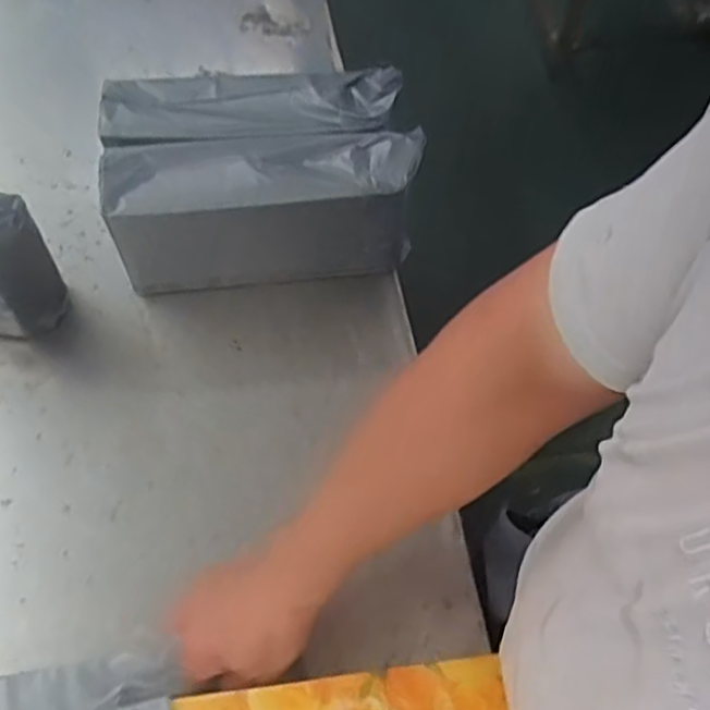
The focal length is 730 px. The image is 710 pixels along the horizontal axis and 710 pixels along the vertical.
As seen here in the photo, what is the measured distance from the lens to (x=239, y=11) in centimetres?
106.2

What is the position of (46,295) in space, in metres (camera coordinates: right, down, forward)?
(-0.326, -0.063, 0.774)

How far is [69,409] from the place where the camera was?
0.741 metres

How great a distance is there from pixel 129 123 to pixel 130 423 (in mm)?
308

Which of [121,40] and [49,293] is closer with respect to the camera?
[49,293]

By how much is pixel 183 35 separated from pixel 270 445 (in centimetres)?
65.7

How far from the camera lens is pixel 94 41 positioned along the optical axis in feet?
3.479

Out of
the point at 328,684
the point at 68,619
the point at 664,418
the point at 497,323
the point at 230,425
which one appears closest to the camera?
the point at 664,418

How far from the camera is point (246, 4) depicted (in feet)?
3.515

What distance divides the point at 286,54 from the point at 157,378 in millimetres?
574

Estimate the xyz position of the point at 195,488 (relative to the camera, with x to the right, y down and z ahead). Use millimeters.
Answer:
(-151, 126, 691)

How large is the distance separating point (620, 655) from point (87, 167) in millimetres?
843

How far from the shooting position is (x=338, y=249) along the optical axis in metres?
0.780

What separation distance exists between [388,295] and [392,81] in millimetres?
225

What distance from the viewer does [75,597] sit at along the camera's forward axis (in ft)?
2.145

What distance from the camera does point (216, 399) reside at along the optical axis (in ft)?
2.449

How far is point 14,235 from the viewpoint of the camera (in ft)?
2.233

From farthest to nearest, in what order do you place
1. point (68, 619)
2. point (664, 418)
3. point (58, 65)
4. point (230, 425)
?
point (58, 65) → point (230, 425) → point (68, 619) → point (664, 418)

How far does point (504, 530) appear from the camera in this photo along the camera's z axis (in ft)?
2.247

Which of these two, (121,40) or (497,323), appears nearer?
(497,323)

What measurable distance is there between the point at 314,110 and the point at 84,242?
31.1 cm

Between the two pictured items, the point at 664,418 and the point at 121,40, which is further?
the point at 121,40

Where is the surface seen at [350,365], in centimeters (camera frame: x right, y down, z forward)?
(-0.5, 1.1, 76.7)
